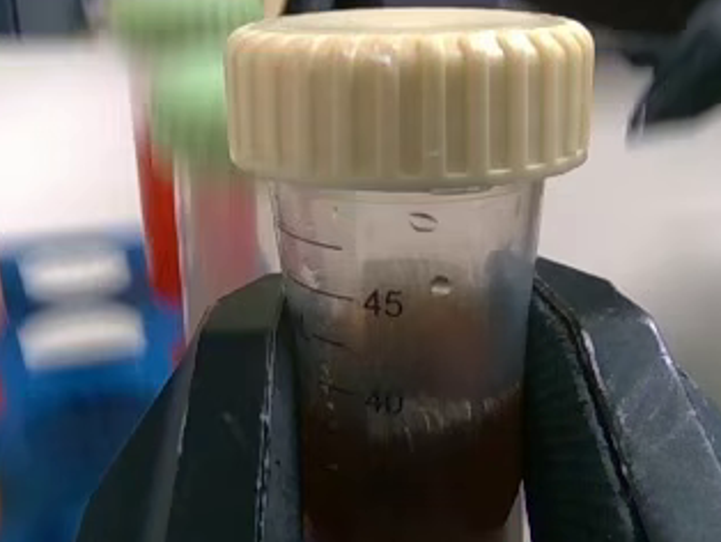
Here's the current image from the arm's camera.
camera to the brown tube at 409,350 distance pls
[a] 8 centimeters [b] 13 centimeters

a

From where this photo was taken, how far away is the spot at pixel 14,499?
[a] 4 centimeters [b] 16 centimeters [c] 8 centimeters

b

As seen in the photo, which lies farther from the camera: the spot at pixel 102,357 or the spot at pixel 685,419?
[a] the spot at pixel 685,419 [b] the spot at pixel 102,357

b

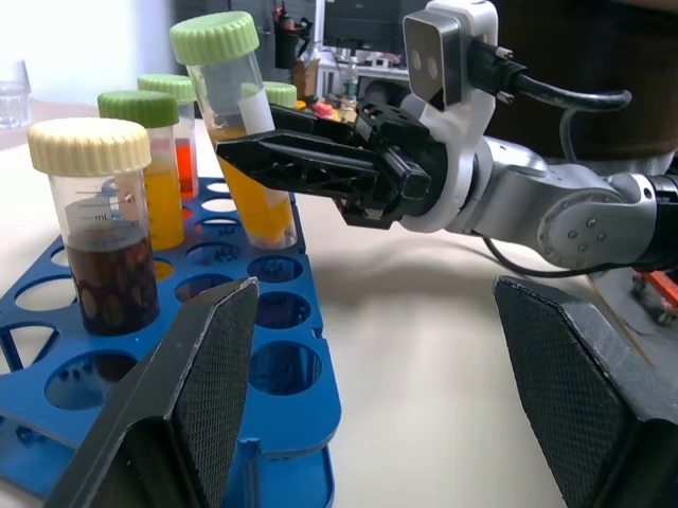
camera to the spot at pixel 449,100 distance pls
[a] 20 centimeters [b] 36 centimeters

a

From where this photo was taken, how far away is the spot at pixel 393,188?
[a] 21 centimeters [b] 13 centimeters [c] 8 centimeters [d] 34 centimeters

a

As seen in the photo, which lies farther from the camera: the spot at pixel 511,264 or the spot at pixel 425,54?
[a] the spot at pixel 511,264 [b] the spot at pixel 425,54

a

